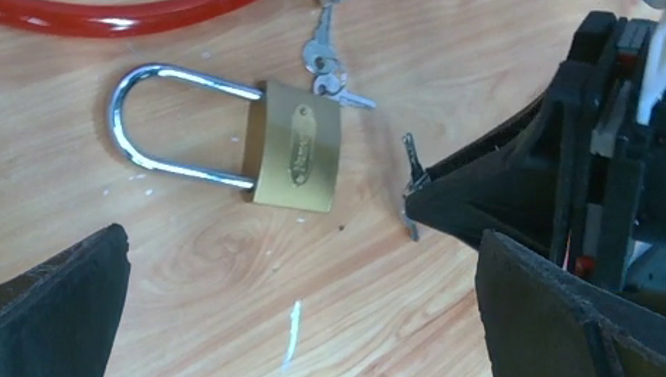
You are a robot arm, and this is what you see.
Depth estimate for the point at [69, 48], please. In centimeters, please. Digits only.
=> 23.6
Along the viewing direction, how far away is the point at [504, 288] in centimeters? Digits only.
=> 12.8
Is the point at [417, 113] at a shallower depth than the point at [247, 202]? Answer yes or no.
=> no
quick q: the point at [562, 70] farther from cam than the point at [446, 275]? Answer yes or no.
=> no
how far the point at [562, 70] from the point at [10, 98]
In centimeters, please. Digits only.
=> 20.0
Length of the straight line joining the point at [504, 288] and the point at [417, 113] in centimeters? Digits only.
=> 24.7
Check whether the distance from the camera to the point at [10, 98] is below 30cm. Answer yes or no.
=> yes
